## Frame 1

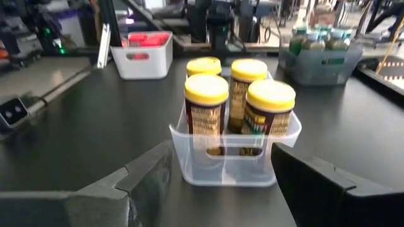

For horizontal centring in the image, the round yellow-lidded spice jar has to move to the left.
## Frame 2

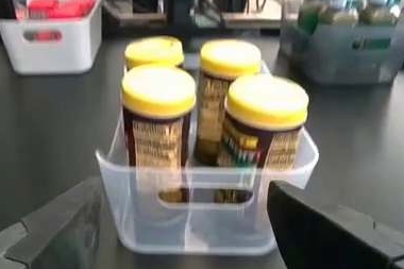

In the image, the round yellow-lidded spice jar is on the right.
